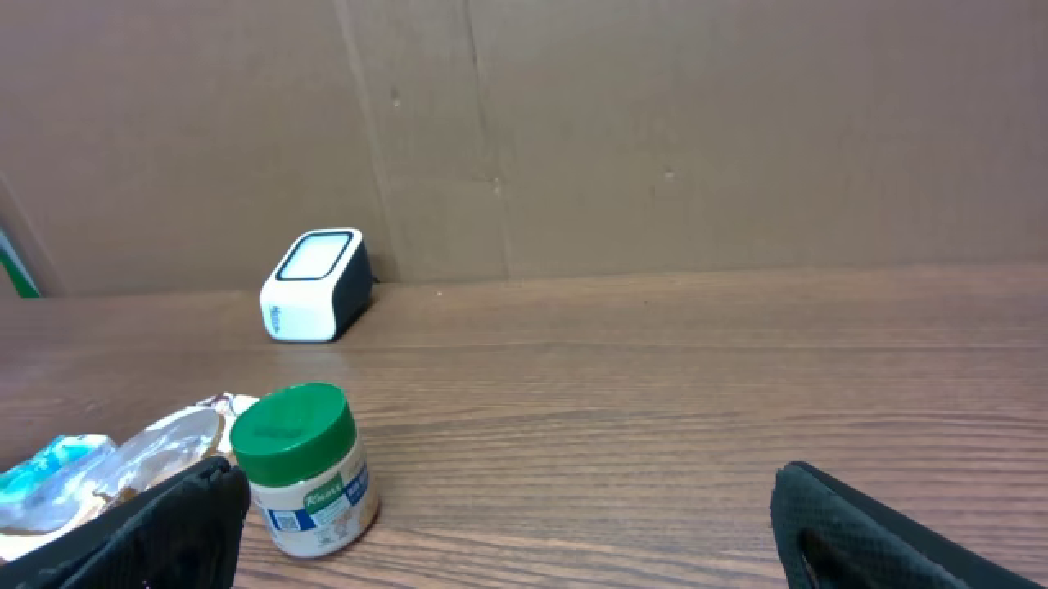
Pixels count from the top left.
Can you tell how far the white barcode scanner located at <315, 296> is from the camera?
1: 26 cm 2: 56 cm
2
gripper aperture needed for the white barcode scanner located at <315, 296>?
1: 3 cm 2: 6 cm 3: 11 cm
3
